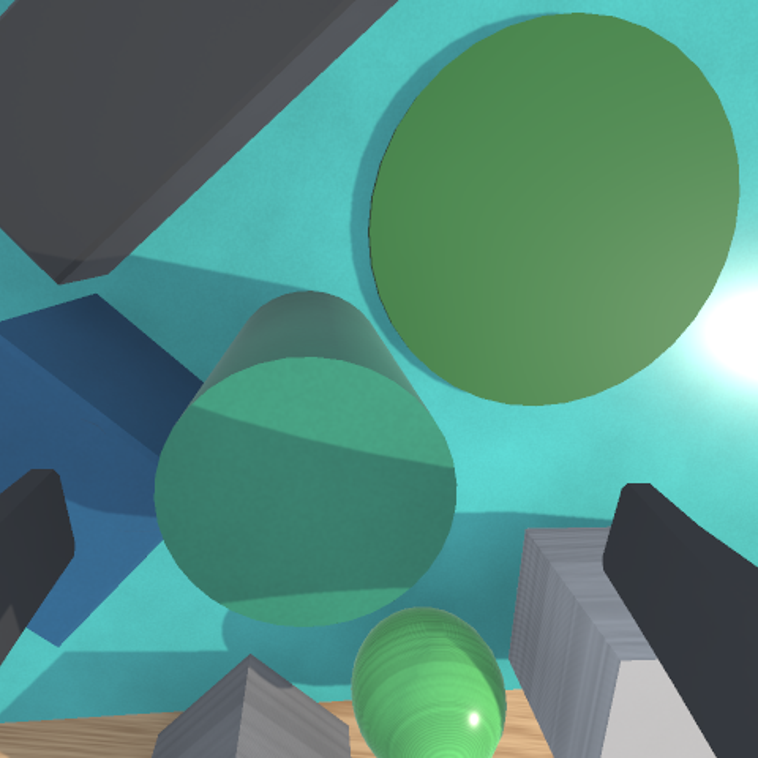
Operator: How far is the cube at pixel (591, 657) from where the picture was taken?
a) 2 inches b) 1 inch c) 3 inches d) 5 inches
Robot: d
Operator: If the end effector wanted to touch the ball at pixel (428, 689), how should it shift along each of its own axes?
a) 1 inch right, then 3 inches down, then 1 inch forward b) 1 inch left, then 3 inches up, then 1 inch forward c) 1 inch right, then 3 inches up, then 1 inch forward d) 1 inch left, then 3 inches down, then 1 inch forward
Robot: a
Operator: The block at pixel (119, 111) left of the gripper?
a) Yes b) No
Robot: a
Operator: lateral/vertical alignment correction for the coaster at pixel (555, 209)
a) 2 inches right, then 2 inches down b) 2 inches left, then 2 inches up c) 2 inches left, then 2 inches down d) 2 inches right, then 2 inches up
Robot: d
Operator: What is the vertical displacement of the block at pixel (119, 111) from the gripper axis in the gripper's frame?
a) 2 inches down b) 2 inches up
Robot: b
